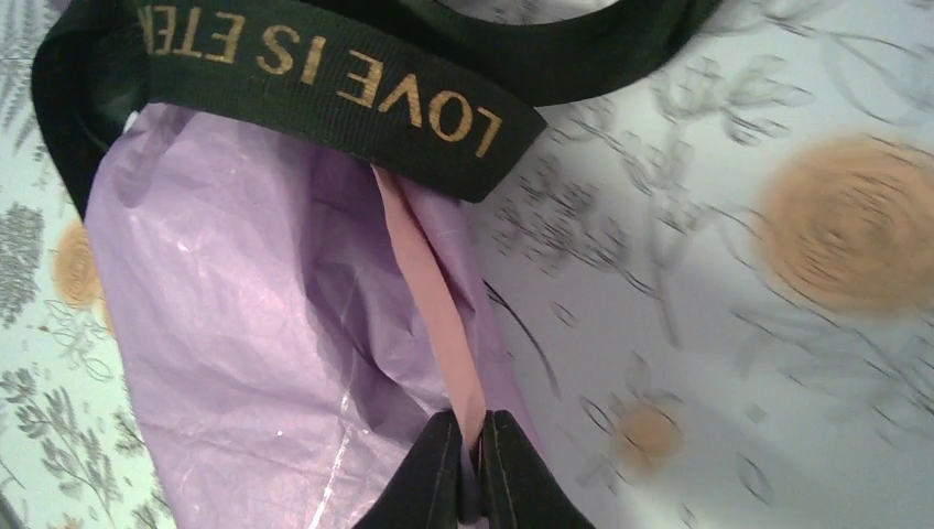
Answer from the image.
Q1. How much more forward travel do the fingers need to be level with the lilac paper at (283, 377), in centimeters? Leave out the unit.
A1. 1.0

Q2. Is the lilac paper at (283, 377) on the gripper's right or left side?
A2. left

